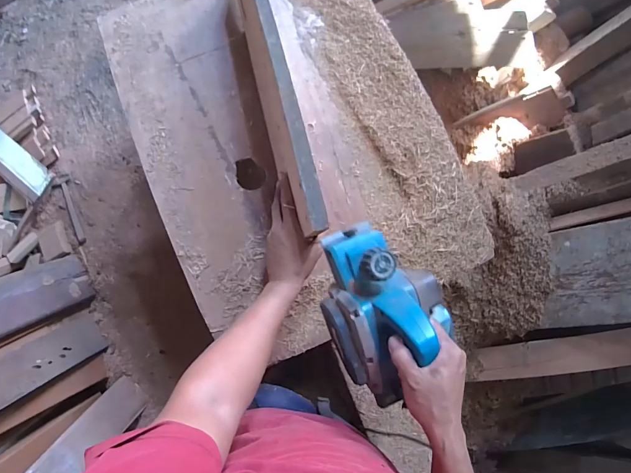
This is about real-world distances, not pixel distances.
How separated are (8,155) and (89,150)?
0.348 metres

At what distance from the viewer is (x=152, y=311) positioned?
1315 millimetres

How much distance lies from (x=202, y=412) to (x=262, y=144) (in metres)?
0.526

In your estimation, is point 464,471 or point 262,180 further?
point 262,180

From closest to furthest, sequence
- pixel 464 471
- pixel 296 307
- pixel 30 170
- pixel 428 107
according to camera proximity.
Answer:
pixel 464 471 < pixel 296 307 < pixel 428 107 < pixel 30 170

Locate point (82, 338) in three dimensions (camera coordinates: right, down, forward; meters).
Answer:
(-0.805, 0.330, 1.106)

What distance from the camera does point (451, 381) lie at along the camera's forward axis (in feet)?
1.255

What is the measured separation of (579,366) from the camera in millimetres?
925

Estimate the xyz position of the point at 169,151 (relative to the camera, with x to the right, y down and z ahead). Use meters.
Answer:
(-0.281, -0.172, 0.698)

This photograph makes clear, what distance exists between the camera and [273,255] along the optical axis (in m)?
0.622

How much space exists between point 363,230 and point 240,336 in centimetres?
21.9

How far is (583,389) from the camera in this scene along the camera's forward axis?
3.060 ft

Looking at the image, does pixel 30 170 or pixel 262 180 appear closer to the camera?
pixel 262 180

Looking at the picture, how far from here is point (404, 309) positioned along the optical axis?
1.419 feet

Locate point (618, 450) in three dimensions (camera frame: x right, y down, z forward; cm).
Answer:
(120.8, 76.0, 95.0)

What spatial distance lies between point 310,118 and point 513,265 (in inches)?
27.84

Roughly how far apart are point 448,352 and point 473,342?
0.842 m

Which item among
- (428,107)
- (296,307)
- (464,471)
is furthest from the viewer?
(428,107)

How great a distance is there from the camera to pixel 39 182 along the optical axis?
3.777 feet

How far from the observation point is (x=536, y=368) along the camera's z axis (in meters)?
1.026

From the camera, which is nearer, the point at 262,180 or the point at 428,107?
the point at 262,180

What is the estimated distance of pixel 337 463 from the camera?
0.330m

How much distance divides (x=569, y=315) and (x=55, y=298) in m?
1.609
